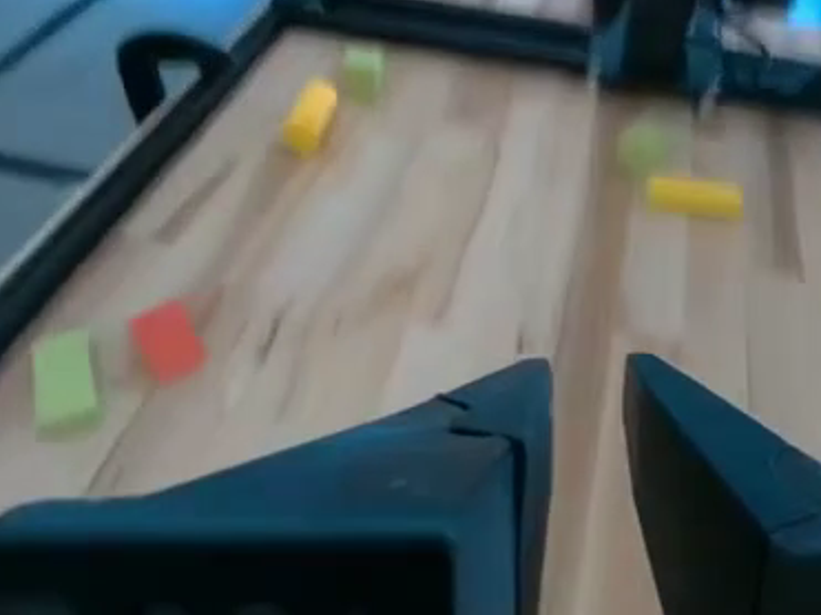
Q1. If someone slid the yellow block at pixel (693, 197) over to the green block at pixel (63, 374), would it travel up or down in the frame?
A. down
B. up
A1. A

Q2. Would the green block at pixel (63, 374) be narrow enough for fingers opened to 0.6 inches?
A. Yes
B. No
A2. B

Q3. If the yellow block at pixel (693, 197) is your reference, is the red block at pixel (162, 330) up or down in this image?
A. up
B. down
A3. B

